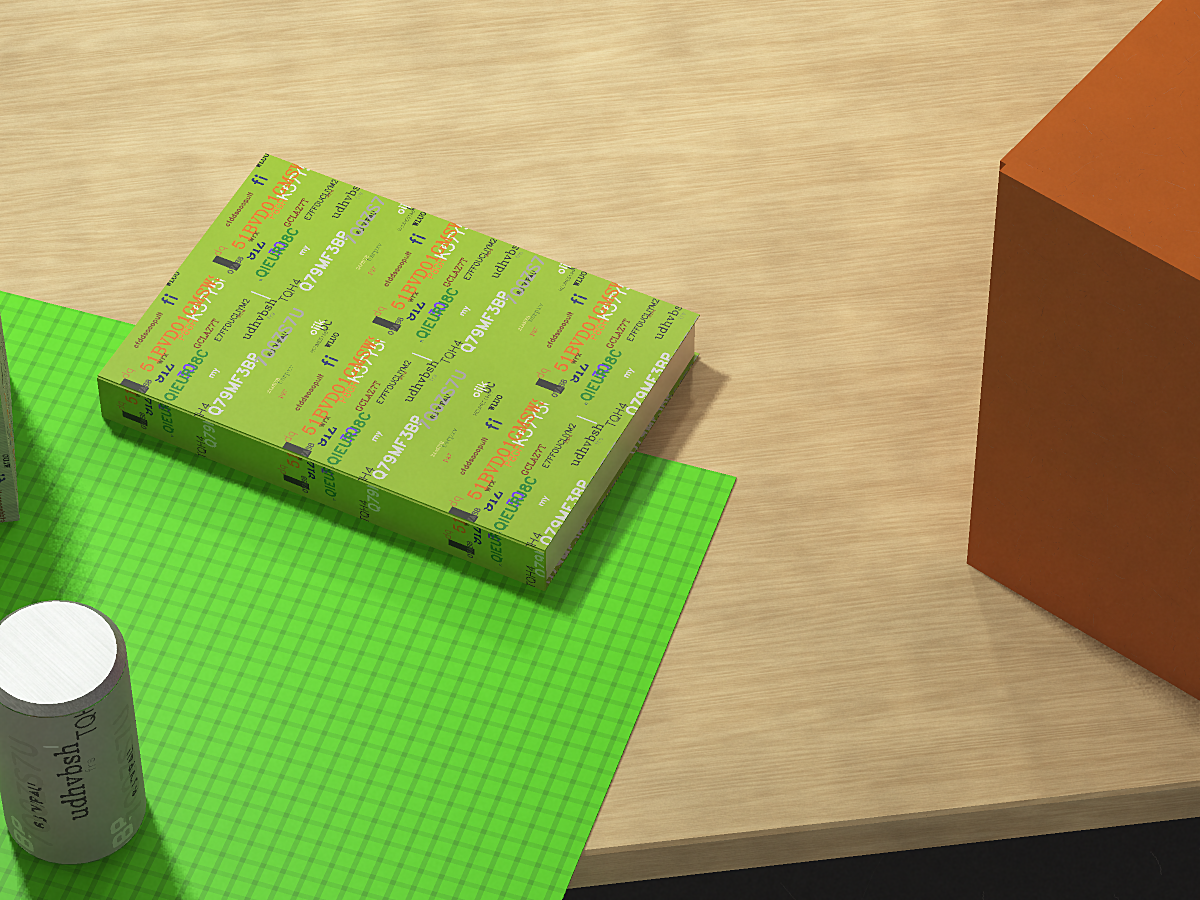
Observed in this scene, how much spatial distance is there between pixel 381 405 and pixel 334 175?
0.626 ft

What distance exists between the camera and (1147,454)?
2197 millimetres

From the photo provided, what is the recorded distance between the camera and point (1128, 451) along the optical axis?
2.205 meters

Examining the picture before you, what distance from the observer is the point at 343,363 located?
2.391 meters

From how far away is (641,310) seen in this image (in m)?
2.413

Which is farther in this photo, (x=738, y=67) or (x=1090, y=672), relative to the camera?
(x=738, y=67)

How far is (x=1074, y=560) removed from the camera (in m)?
2.287

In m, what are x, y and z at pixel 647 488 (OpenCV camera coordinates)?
(0.023, 0.019, 2.378)

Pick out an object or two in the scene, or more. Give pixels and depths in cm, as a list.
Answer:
- can [68, 734]: 215.4 cm

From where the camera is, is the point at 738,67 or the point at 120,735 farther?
the point at 738,67

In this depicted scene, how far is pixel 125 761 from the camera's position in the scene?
7.207 ft

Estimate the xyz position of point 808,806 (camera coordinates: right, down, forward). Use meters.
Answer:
(0.097, 0.167, 2.255)

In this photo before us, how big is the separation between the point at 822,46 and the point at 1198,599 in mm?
467

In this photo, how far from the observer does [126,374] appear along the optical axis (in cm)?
238.7

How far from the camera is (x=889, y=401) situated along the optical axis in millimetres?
2415

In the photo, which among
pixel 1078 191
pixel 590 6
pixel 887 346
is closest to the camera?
pixel 1078 191

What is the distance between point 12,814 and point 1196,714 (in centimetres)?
55.9
